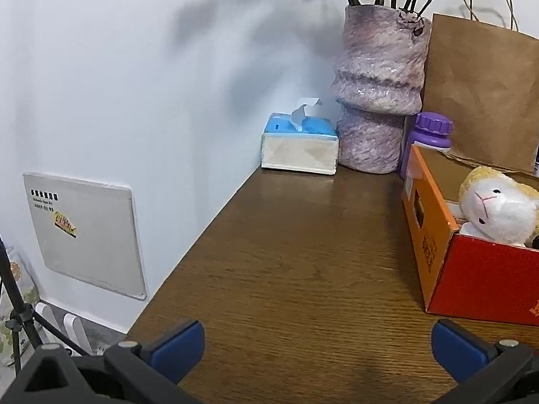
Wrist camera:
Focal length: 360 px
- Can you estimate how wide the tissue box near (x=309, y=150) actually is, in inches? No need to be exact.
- Approximately 4 inches.
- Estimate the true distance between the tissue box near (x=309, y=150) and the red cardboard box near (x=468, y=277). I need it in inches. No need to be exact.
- Roughly 11 inches in a straight line.
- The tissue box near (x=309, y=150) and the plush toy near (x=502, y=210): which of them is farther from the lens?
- The tissue box sits farther back.
